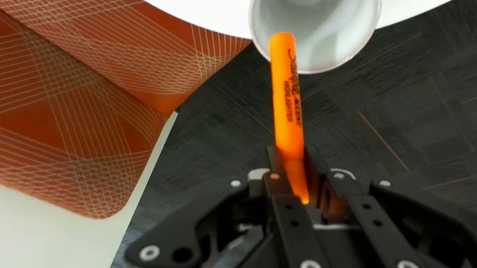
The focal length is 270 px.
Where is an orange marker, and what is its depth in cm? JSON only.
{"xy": [285, 85], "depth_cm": 16.5}
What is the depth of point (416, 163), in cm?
152.9
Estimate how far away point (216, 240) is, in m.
0.10
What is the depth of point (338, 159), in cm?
158.9
